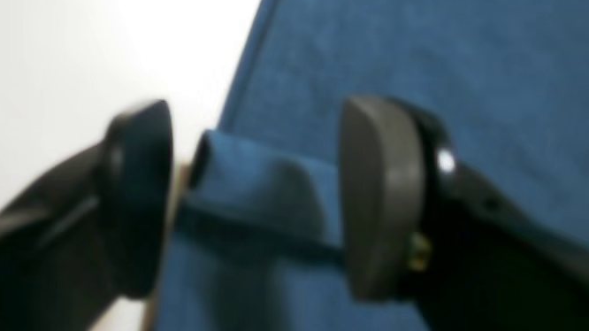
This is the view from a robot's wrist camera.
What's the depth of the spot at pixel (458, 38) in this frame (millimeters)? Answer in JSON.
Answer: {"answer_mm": 186}
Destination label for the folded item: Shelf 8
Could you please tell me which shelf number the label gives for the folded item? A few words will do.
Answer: Shelf 8
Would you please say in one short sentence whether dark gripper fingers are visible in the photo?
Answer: Yes, two dark gripper fingers are visible.
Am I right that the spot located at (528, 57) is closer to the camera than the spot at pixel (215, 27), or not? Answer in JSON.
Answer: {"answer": false}
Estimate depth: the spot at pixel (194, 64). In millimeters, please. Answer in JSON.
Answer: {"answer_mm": 157}
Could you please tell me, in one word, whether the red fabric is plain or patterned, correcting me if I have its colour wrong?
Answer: Blue
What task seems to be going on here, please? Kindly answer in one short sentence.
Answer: The gripper seems to be folding or handling a piece of cloth.
